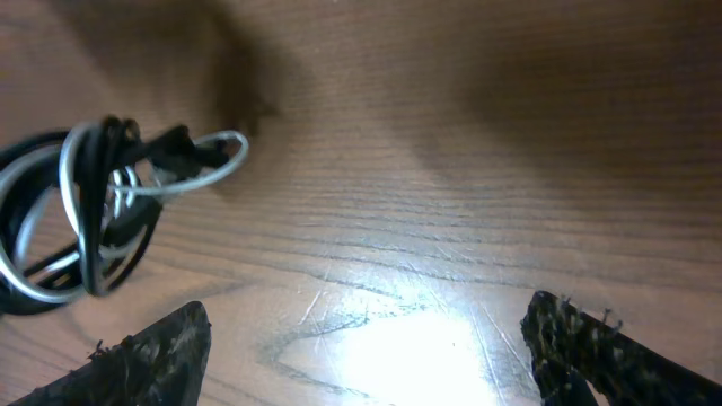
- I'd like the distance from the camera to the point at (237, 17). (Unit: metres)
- 0.216 m
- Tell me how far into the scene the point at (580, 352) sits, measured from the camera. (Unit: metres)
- 0.073 m
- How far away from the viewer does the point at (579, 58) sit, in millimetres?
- 161 mm
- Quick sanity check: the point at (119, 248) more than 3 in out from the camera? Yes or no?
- yes
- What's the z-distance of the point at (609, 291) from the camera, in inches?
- 6.4 in
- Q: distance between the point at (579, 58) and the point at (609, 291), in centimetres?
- 10.5 cm
